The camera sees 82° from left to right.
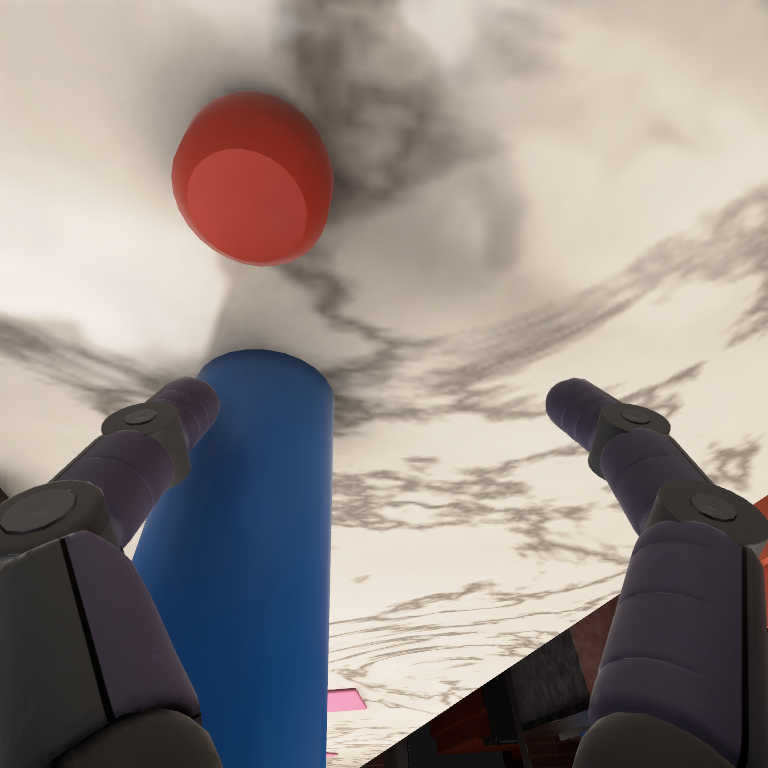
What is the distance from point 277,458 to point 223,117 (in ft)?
0.309

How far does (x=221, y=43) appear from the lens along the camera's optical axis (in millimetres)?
104

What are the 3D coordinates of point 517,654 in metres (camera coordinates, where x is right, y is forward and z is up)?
(0.174, 0.575, -0.353)

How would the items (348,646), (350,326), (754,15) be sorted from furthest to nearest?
1. (348,646)
2. (350,326)
3. (754,15)

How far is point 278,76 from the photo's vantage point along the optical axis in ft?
0.358

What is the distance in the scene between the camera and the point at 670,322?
0.174m

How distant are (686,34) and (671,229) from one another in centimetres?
5.5

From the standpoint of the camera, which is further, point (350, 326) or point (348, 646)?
point (348, 646)

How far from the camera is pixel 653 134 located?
12.3 cm

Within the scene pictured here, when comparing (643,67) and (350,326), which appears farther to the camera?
(350,326)

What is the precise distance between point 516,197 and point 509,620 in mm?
455

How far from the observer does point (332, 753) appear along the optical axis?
1456 mm

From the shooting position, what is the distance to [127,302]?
154mm

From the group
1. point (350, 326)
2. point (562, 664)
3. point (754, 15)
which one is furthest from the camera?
point (562, 664)

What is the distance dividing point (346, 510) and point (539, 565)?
0.598 feet

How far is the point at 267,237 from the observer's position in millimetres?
112

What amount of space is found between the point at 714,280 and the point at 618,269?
1.52 inches

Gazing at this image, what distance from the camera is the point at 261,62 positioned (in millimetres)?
107

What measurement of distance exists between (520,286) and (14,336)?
186 millimetres

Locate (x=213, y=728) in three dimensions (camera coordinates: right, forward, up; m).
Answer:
(-0.036, 0.092, -0.072)

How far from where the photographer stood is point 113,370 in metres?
0.177

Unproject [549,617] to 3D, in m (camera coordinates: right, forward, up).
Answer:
(0.173, 0.461, -0.244)

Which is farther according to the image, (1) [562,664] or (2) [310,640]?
(1) [562,664]
